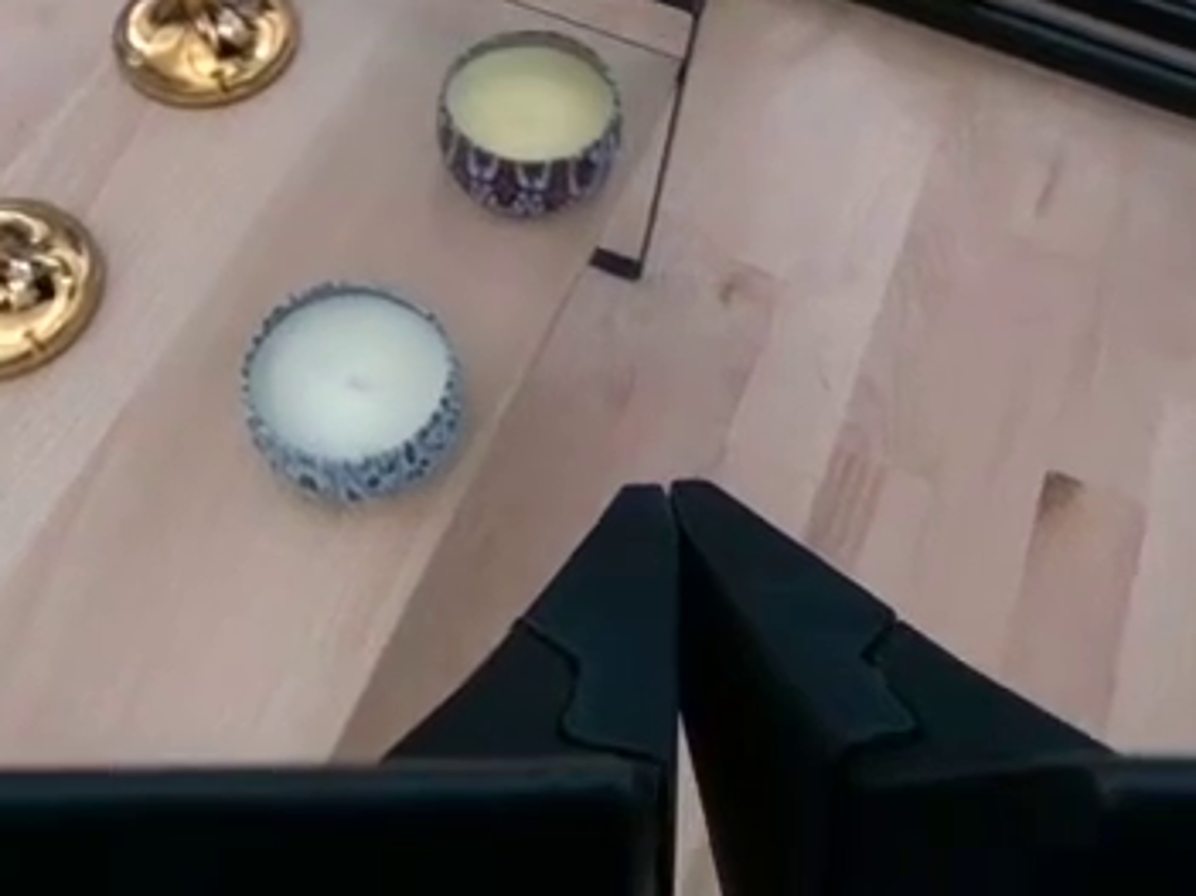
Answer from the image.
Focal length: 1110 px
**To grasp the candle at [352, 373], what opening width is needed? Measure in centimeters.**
About 5.9 centimeters, judging by the image.

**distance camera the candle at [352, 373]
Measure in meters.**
Its depth is about 0.313 meters.

